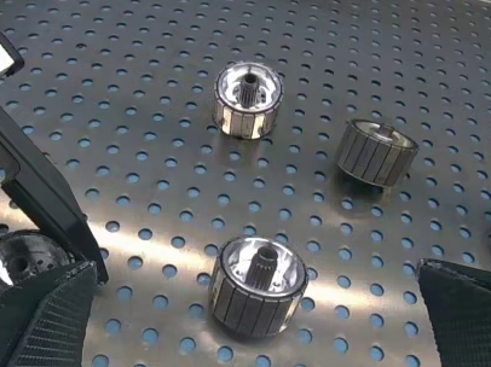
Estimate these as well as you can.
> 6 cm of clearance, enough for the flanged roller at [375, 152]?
yes
